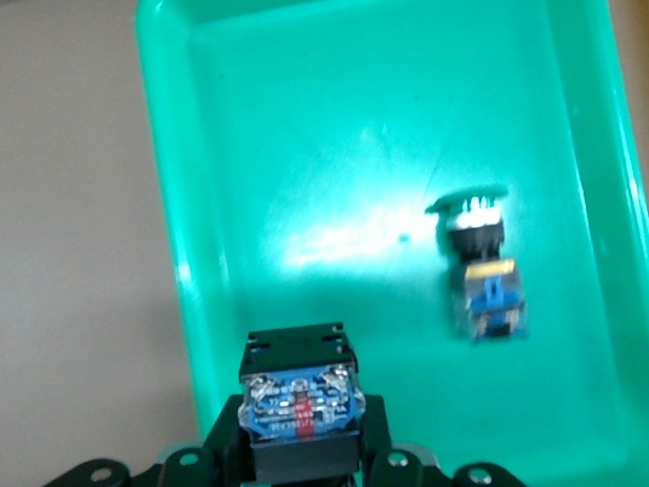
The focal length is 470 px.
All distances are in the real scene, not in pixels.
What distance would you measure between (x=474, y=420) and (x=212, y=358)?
0.152 m

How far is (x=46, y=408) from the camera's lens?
0.922 feet

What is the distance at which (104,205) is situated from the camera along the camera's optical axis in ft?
0.936

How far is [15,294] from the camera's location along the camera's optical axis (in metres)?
0.286

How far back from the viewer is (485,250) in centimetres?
24.1

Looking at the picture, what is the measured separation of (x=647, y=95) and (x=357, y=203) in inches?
7.03

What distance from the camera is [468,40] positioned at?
27.5cm

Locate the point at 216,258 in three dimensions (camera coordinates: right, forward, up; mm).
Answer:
(-63, 276, -9)

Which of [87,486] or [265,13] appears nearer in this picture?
[87,486]

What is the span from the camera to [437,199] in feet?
0.894

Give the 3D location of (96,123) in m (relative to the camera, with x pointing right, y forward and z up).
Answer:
(-0.138, 0.289, 0.073)

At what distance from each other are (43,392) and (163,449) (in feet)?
0.265

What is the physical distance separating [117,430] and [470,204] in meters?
0.241

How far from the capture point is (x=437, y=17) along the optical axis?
10.93 inches

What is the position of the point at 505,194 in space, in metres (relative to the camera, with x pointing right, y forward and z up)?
(0.105, 0.270, 0.028)

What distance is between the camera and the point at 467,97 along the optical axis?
0.274 meters

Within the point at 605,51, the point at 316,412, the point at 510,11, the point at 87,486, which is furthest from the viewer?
the point at 510,11

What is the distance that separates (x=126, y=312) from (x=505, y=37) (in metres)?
0.277

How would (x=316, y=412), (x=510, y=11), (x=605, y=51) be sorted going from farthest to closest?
(x=510, y=11)
(x=605, y=51)
(x=316, y=412)

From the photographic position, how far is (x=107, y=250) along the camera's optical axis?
28.4cm

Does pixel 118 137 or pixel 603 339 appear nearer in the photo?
pixel 603 339

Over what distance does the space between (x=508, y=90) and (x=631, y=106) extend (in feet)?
0.232
